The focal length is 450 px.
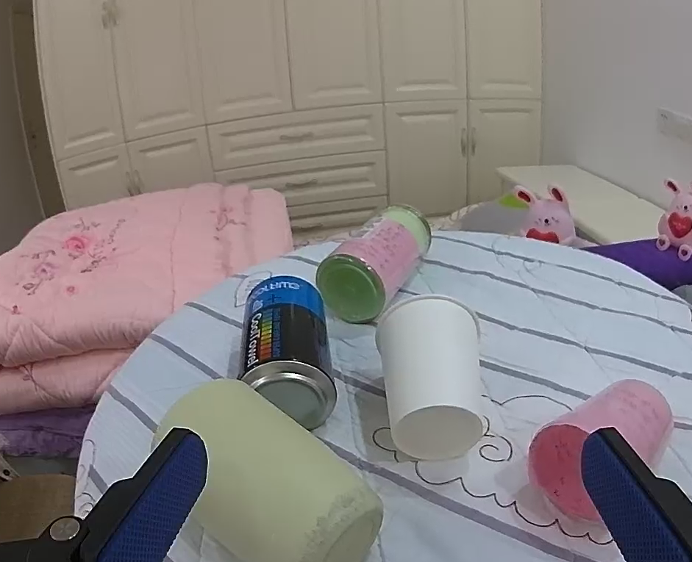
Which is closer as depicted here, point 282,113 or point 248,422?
point 248,422

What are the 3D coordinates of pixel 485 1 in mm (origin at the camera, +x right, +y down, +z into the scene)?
(602, -1293, 1719)

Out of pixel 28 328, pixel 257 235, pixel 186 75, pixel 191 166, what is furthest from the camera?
pixel 191 166

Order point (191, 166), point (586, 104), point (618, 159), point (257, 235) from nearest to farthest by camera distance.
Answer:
point (257, 235), point (618, 159), point (586, 104), point (191, 166)

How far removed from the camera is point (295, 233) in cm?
211.5

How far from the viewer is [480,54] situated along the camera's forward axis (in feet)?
6.043

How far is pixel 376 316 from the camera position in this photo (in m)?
0.394

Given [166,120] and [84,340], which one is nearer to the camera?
[84,340]

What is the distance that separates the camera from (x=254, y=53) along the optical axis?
5.780 ft

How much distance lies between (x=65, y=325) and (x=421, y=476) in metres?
0.798

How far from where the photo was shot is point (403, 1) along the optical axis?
67.19 inches

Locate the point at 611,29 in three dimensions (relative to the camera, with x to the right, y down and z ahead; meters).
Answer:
(0.965, -0.969, 1.299)

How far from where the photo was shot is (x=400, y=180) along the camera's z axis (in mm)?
2089

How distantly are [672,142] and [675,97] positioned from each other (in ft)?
0.504

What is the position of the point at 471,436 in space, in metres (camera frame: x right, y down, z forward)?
(0.071, 0.088, 0.241)

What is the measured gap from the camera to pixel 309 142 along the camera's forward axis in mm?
1970

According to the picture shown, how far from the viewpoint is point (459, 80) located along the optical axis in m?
1.894

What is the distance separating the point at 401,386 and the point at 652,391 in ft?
0.484

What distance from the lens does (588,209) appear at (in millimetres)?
1272

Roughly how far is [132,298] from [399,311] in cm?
71.7

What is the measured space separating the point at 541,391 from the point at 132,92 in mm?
2062

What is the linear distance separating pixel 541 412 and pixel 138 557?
269mm

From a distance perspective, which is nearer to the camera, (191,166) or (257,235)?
(257,235)
